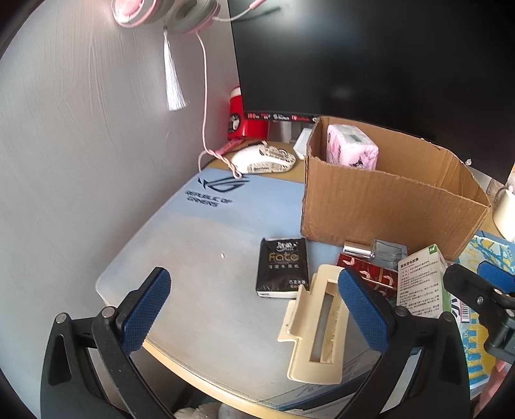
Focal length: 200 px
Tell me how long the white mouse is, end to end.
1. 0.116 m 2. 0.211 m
1
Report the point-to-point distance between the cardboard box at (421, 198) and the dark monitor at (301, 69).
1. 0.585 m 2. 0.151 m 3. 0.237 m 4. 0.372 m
3
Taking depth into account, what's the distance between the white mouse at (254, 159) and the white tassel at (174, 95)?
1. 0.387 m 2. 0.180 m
2
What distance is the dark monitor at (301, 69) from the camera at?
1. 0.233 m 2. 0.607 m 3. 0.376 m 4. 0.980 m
1
